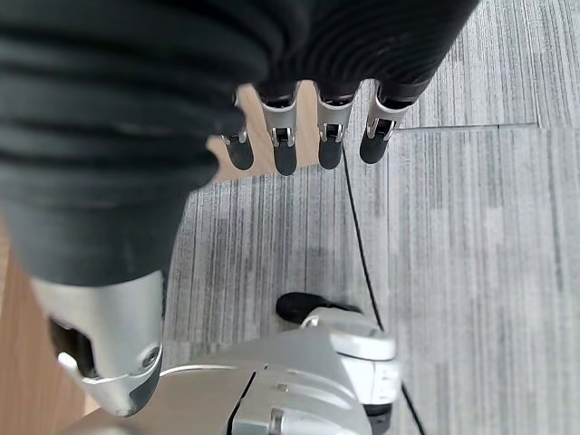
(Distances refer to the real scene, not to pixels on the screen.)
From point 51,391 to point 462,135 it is 104.9 cm.
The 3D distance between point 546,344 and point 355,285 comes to 36.5 cm.
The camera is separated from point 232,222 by 68.2 cm.
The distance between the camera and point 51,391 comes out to 60.5 cm.
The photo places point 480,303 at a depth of 56.6 cm.
